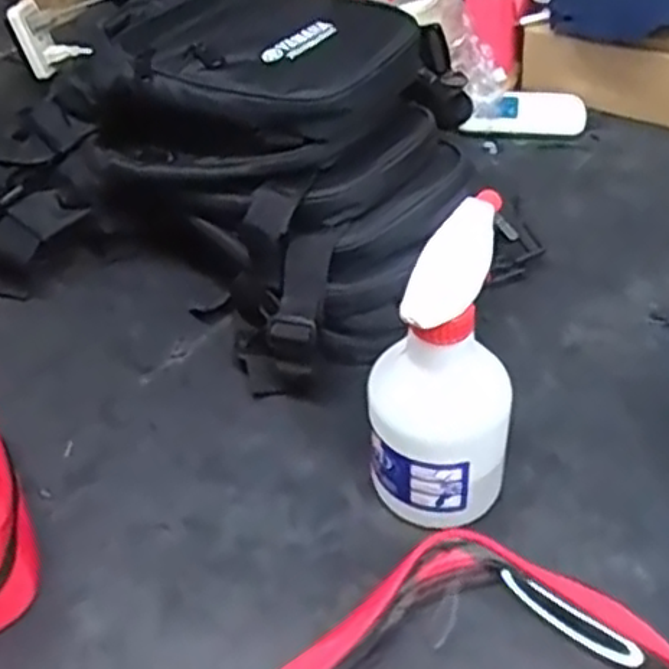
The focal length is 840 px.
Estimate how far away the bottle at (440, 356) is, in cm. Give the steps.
Edge pixels: (467, 198), (467, 525)
Actual span: about 18.0 cm
Span in pixels = 525 - 198 = 327 px
Distance from the camera = focal length * actual span / span in pixels = 840 * 18.0 / 327 = 46.2 cm
